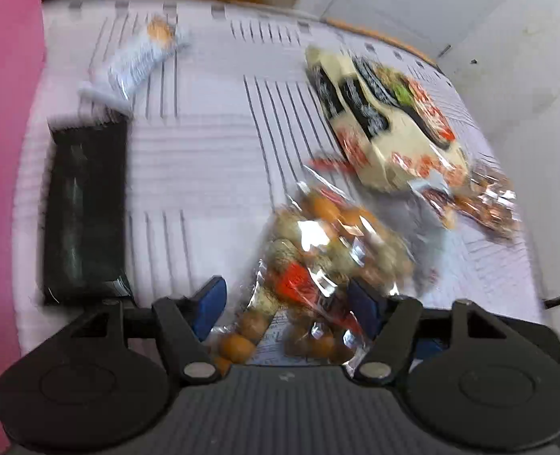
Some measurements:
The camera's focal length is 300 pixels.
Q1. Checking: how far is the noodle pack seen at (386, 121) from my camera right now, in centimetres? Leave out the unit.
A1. 22.1

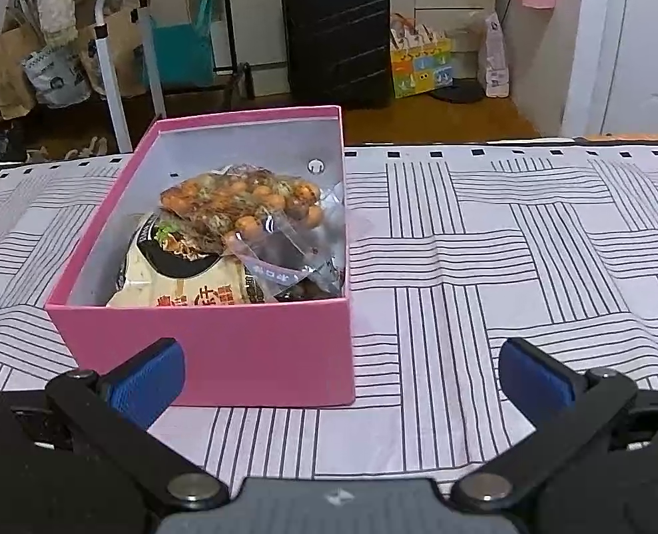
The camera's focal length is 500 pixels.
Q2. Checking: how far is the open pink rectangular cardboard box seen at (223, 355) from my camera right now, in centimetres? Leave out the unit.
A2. 32.0

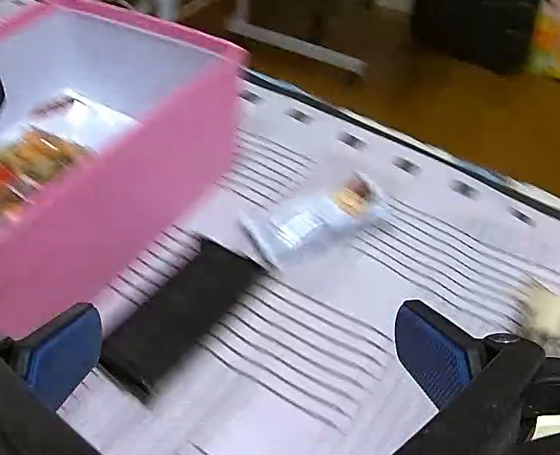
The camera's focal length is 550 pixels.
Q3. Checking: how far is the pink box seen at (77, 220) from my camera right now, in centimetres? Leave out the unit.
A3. 30.5

